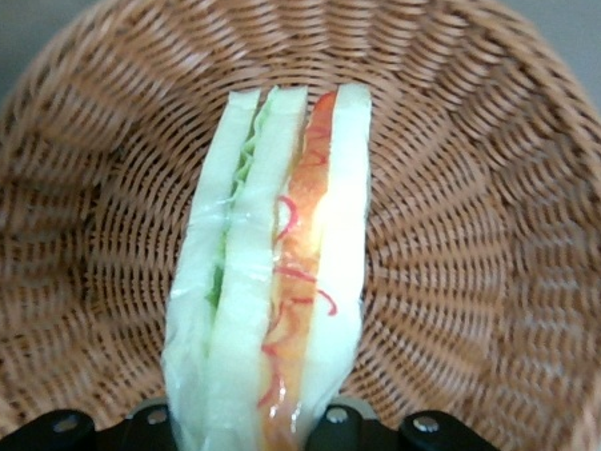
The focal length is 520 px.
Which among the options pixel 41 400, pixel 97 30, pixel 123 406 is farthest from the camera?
pixel 123 406

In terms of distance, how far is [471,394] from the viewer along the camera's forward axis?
0.263 m

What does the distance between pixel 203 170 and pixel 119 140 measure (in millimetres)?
113

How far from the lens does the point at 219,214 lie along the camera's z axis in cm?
14.8

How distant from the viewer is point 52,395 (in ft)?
0.781

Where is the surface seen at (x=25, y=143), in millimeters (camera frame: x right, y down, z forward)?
(-117, -35, 218)

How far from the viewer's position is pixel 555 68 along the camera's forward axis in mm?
216

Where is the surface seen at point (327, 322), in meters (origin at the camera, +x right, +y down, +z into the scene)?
(0.007, 0.024, 0.129)

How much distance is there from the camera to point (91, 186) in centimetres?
25.4

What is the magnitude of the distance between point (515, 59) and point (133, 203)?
7.42 inches

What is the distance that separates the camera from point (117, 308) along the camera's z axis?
0.261 m

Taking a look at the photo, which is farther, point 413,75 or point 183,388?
point 413,75

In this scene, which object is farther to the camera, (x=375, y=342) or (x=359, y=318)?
(x=375, y=342)

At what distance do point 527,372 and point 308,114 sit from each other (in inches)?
6.49

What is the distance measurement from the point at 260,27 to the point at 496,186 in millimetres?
140

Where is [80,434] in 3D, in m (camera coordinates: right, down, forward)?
(-0.047, 0.044, 0.111)

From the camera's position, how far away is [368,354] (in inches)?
10.30

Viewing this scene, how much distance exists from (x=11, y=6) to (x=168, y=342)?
0.229 meters

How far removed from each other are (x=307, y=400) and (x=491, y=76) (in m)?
0.176

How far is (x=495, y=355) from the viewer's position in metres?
0.262

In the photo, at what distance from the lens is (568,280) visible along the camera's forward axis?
0.780 feet

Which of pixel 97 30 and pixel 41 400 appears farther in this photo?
pixel 41 400

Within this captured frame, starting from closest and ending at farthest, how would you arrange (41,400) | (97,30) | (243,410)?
1. (243,410)
2. (97,30)
3. (41,400)
